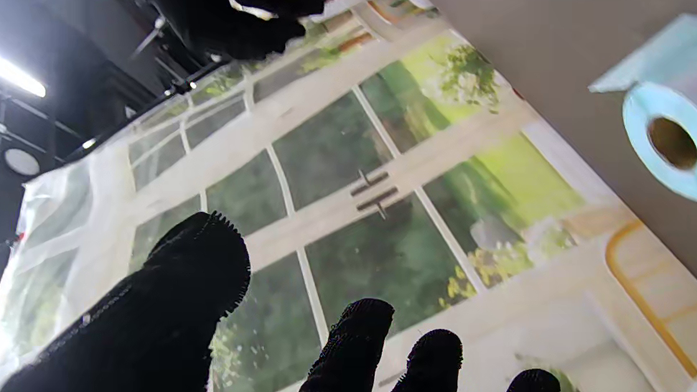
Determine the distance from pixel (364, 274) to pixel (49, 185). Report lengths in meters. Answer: About 0.996 m, straight-line.
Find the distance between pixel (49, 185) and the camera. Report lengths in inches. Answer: Close to 43.6 in.
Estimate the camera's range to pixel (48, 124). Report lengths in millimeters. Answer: That's 3509 mm.
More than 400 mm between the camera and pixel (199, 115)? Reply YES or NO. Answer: YES.
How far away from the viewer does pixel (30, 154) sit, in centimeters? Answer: Estimated at 324.4 cm.
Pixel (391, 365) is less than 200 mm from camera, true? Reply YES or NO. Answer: NO.
